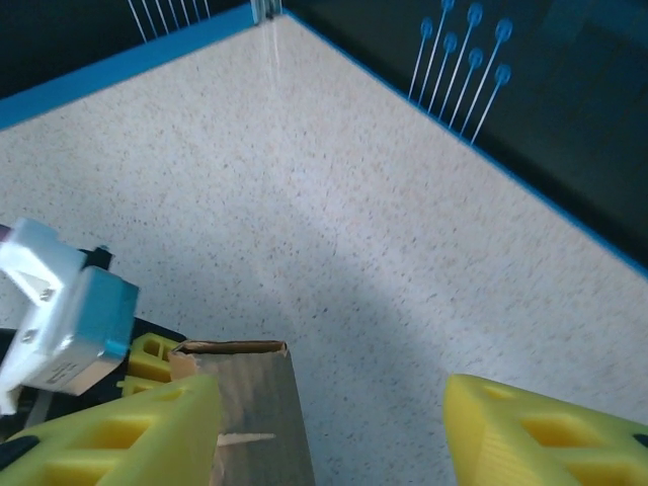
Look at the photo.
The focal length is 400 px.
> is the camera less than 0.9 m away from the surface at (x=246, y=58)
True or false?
true
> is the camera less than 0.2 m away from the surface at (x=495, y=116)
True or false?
false
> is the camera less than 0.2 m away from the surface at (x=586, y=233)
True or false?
false
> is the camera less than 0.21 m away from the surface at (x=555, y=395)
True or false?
false
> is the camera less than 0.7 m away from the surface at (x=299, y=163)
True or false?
true
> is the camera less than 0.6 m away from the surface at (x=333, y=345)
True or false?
true
